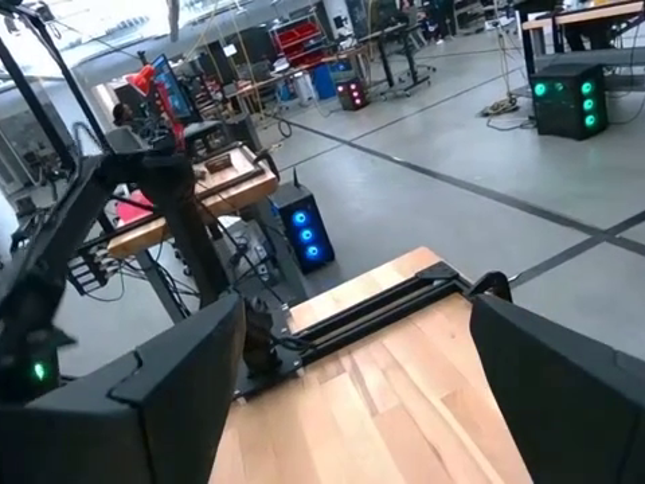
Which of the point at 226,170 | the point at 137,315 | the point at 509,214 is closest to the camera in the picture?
the point at 226,170

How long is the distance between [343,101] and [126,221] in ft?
16.831

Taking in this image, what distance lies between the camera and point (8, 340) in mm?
419

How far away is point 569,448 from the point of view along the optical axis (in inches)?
2.84

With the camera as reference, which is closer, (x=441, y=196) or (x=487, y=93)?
(x=441, y=196)

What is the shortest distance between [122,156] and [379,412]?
0.477 metres

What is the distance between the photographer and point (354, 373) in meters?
0.693

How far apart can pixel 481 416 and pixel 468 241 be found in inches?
81.90

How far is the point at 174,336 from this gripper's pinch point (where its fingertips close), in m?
0.048

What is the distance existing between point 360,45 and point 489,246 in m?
4.586

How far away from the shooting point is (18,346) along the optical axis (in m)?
0.425

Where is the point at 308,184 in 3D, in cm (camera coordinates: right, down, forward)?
(-14.0, -57.4, 438.3)

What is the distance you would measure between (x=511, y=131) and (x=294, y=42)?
11.392 ft

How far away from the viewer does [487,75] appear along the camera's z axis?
17.987 feet

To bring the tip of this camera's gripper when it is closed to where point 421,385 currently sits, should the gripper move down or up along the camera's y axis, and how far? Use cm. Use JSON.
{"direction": "down", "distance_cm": 18.7}

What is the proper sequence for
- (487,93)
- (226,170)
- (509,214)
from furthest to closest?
(487,93) → (509,214) → (226,170)

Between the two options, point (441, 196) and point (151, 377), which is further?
point (441, 196)

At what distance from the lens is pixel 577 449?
7.0 cm

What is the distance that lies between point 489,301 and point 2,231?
6.145 metres

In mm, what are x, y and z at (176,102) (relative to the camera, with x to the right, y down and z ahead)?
(-1004, -960, 2997)

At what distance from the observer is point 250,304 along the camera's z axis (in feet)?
2.260

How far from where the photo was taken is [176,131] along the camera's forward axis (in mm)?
2528

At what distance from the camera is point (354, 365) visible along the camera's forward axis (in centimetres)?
70.8

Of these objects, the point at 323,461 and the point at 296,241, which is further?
the point at 296,241

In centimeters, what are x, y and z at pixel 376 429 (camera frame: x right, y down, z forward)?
(7.3, 25.0, 58.4)

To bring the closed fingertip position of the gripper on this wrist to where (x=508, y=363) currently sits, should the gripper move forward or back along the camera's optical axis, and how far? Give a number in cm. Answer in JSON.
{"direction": "back", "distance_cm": 1.9}

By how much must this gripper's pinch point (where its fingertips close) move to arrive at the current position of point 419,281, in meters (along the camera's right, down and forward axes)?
(0.170, 0.056, 0.701)
